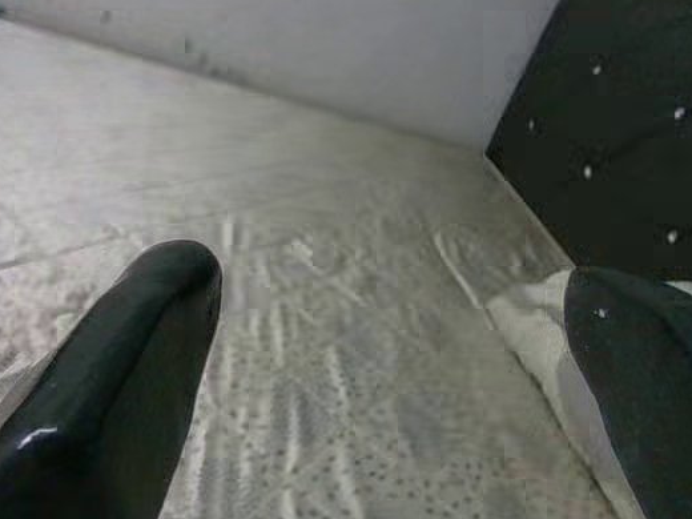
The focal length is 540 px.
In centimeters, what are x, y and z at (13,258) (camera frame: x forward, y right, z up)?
(62.3, -37.7, 0.1)

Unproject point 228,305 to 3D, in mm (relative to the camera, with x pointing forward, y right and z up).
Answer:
(675, -145, -56)

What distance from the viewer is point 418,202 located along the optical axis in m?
1.10

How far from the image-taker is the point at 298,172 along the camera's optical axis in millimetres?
1042

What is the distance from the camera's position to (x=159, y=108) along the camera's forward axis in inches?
42.23

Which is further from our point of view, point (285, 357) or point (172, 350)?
point (285, 357)

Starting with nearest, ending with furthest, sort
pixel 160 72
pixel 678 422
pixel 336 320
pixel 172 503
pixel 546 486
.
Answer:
pixel 678 422, pixel 172 503, pixel 546 486, pixel 336 320, pixel 160 72

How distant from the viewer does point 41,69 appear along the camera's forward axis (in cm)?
103.9

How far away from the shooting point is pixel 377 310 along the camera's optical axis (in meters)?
0.77

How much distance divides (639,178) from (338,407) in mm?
750

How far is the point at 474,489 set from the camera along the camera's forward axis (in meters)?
0.57

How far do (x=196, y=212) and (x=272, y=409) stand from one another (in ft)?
1.21

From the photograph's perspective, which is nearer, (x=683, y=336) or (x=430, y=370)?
(x=683, y=336)

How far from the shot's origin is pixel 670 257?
0.90 m

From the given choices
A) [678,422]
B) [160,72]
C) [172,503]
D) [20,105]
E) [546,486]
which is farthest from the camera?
[160,72]

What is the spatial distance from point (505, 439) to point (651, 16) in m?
0.90

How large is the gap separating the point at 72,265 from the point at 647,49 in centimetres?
106.9

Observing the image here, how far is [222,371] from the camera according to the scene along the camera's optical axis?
588 mm

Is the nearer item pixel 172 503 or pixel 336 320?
pixel 172 503

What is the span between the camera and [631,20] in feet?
3.55

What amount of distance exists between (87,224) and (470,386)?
543 mm

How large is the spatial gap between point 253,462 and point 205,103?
87.0 cm

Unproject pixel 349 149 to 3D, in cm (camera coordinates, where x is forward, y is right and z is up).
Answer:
(122.2, 0.8, 25.0)
